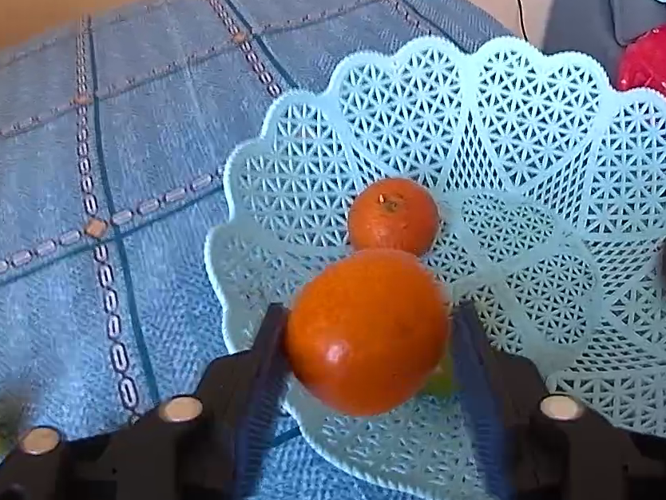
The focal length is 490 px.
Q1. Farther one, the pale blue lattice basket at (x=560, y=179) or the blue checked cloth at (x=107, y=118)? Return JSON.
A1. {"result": "blue checked cloth"}

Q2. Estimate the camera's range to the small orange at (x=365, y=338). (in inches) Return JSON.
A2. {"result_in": 3.9}

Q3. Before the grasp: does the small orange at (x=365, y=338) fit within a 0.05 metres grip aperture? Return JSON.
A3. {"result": true}

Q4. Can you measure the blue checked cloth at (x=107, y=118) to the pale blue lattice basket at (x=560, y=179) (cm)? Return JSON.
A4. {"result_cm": 27.8}

